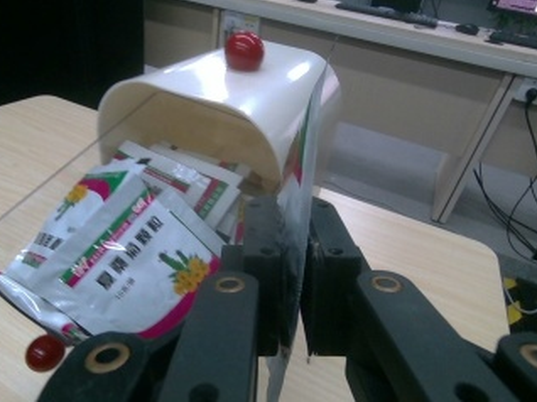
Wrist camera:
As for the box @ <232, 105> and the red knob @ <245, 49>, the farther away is the red knob.
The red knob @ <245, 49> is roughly 2.6 centimetres across.
